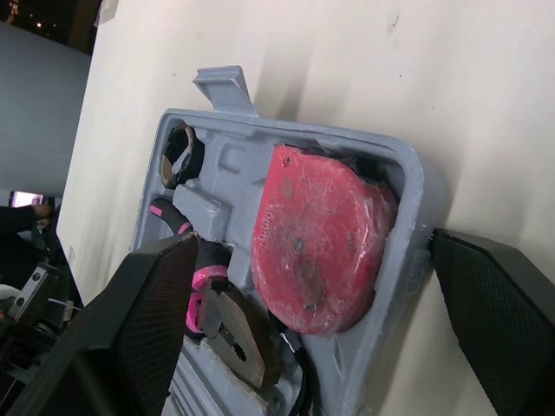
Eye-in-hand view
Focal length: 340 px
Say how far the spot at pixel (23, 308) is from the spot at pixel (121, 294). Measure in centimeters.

23cm

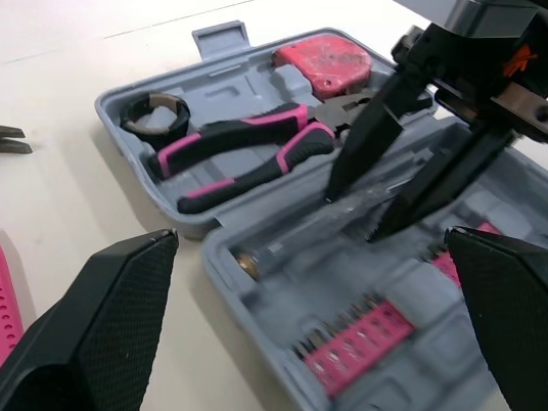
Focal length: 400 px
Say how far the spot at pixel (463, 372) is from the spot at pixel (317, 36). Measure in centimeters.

24cm

